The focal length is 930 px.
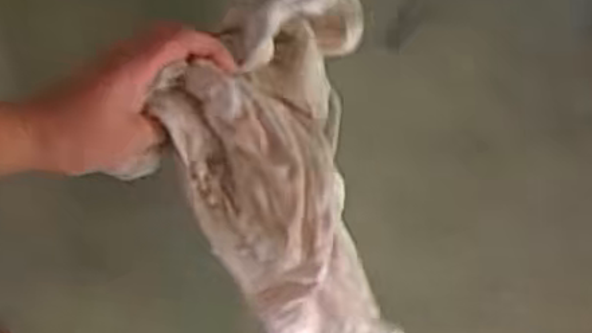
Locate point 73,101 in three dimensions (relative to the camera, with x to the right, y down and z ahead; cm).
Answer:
(-12.8, -3.7, 54.3)

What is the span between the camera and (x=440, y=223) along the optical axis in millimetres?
1741

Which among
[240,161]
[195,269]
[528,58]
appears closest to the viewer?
[240,161]

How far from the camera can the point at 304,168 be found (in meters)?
0.56

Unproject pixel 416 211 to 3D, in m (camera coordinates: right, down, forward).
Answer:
(0.229, 0.085, 1.760)

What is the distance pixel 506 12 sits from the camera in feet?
6.22

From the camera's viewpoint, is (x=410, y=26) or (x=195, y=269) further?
(x=410, y=26)

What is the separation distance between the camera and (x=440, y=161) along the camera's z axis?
180.5cm

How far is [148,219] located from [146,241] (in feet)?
0.12

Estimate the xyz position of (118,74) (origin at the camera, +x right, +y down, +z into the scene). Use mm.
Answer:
(-102, -53, 543)

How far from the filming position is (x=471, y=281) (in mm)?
1677

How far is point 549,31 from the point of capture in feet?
6.11

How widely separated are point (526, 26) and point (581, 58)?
0.426ft

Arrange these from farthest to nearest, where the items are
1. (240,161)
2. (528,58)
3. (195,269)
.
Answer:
(528,58), (195,269), (240,161)

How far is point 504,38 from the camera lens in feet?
6.20

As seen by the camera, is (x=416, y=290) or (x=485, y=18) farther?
(x=485, y=18)

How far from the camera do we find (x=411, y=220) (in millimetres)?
1749

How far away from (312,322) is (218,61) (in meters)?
0.18

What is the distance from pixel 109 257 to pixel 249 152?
3.739ft

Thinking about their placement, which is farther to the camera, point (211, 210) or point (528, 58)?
point (528, 58)

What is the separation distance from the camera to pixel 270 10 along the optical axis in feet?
1.82

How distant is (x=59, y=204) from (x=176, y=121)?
1.14 m

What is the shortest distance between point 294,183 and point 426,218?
1.22 m
